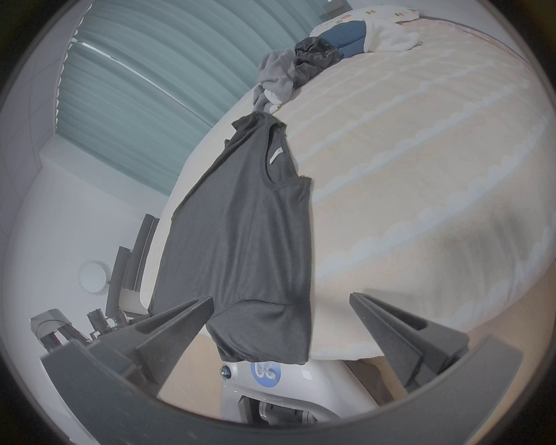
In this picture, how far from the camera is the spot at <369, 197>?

12.2 cm

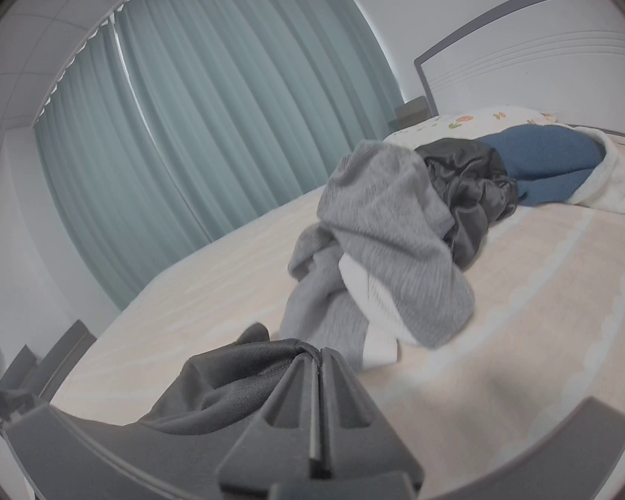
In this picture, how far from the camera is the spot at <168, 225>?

132.8 cm

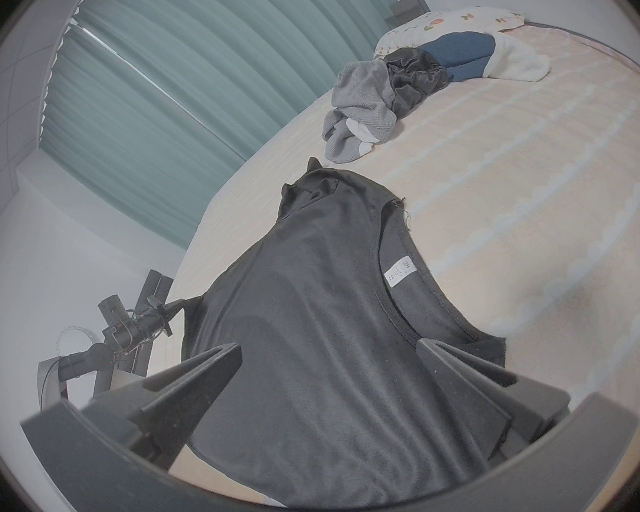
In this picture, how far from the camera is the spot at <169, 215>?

186.4 cm

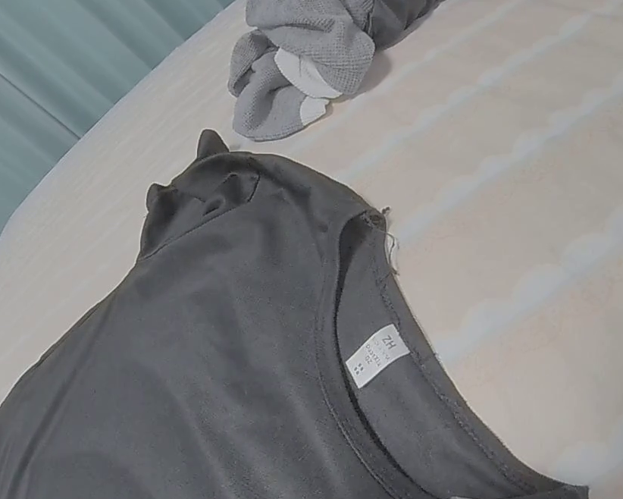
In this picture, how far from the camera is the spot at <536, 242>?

18.7 cm

